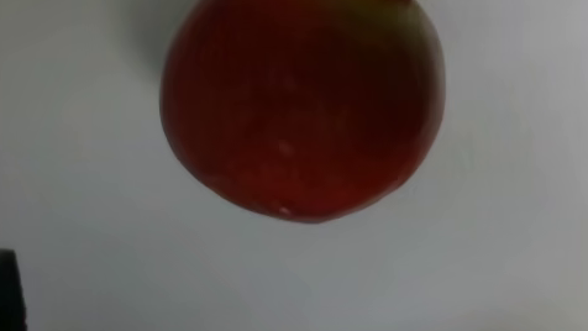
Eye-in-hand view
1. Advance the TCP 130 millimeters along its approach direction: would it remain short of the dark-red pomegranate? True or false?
false
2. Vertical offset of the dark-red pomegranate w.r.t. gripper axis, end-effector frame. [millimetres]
13 millimeters up
